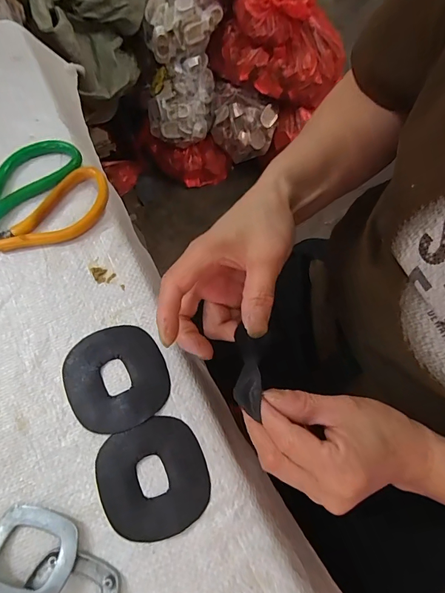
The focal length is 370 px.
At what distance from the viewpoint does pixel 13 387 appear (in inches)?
10.91

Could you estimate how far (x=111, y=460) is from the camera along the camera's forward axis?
0.256m

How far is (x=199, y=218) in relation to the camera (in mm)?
1234

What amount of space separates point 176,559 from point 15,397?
16.9cm

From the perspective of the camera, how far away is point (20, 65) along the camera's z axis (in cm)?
41.8

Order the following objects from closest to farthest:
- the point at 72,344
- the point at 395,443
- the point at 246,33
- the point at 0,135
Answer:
the point at 395,443
the point at 72,344
the point at 0,135
the point at 246,33

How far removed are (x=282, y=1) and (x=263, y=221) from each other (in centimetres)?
97.6

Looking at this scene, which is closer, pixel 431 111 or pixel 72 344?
pixel 431 111

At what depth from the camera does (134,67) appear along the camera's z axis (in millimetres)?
1076

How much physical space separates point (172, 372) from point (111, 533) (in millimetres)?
121

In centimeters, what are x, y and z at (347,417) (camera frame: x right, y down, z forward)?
(7.6, 7.7, 22.2)

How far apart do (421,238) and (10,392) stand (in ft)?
1.021

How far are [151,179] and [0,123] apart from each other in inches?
35.04

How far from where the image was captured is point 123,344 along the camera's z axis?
29.2cm

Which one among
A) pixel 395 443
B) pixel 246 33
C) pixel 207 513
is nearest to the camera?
pixel 395 443

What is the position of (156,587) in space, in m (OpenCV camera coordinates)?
(-0.045, 0.196, 0.223)

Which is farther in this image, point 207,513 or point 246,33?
point 246,33

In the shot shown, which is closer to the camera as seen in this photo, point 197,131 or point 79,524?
point 79,524

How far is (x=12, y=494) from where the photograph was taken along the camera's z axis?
24.4cm

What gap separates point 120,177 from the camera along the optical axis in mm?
1193

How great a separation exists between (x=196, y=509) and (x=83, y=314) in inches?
6.92

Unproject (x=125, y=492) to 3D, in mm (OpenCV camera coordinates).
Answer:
(-70, 143, 248)

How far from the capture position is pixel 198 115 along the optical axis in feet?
3.720
